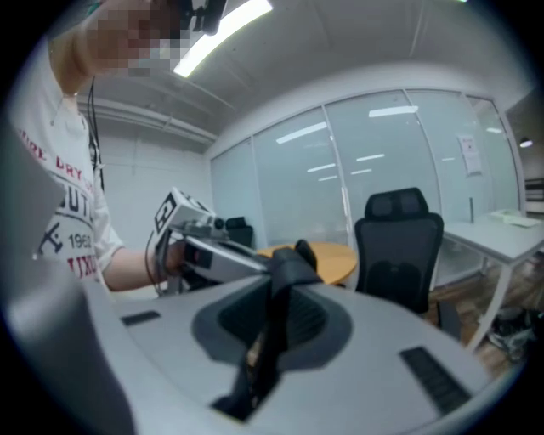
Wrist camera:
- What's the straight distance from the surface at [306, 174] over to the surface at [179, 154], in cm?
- 226.0 cm.
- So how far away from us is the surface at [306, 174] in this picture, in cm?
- 137.3 cm.
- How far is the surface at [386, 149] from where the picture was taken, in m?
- 0.955 m.
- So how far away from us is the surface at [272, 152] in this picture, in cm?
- 155.4 cm.
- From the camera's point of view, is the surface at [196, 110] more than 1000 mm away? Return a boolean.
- True
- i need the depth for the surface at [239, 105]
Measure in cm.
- 178.7 cm.
